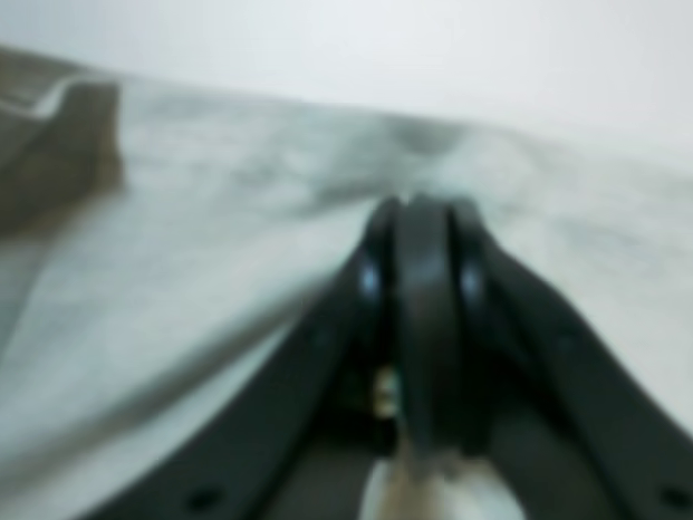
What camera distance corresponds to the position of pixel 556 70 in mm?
108

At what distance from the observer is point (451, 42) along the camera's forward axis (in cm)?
11.1

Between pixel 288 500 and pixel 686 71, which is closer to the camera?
pixel 288 500

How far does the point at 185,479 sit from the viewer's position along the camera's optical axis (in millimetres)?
63

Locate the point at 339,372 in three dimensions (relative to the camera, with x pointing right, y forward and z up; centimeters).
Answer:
(-0.1, 8.0, -1.5)

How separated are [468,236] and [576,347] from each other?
0.028m

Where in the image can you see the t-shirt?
[66,335]

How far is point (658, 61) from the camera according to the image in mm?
105

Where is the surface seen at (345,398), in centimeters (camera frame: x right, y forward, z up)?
(0.0, 8.2, -1.9)

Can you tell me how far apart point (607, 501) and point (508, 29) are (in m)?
0.085

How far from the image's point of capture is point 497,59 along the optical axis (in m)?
0.110

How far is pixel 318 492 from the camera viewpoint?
0.073 m

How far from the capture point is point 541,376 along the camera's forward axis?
0.074 metres

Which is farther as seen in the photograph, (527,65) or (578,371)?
(527,65)

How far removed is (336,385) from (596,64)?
7.5cm

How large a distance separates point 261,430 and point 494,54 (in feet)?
0.256

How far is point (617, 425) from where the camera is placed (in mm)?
63
